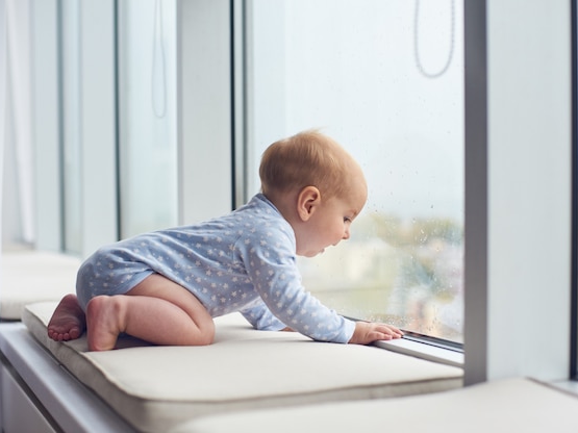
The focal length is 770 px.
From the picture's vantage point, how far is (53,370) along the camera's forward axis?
123 cm

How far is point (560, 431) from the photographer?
702mm

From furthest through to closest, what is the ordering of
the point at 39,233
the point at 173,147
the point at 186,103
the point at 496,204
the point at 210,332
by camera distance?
the point at 39,233 → the point at 173,147 → the point at 186,103 → the point at 210,332 → the point at 496,204

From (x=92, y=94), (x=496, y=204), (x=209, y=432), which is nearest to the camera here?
(x=209, y=432)

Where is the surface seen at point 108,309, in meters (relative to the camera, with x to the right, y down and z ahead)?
(-0.27, 0.14, 1.15)

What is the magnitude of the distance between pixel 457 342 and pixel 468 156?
0.40 meters

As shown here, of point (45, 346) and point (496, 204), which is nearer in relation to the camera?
point (496, 204)

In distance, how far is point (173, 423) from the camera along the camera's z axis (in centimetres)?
83

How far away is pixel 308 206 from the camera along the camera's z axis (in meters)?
1.32

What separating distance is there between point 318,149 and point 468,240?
41 cm

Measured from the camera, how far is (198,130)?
200 centimetres

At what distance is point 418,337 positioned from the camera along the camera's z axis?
1345mm

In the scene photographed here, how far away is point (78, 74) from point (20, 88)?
2.45ft

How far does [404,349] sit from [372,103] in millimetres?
546

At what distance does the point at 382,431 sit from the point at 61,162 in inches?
136

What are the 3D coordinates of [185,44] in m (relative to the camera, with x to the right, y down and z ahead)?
(-0.26, -0.44, 1.98)

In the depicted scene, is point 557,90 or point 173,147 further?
point 173,147

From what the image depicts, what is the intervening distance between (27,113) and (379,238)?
10.3 feet

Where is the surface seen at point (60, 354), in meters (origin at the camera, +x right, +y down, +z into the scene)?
(-0.36, 0.22, 1.22)

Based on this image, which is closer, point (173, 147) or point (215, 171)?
point (215, 171)

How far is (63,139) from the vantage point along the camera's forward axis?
3885 mm

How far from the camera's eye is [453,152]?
1283 mm

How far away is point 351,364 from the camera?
102 cm
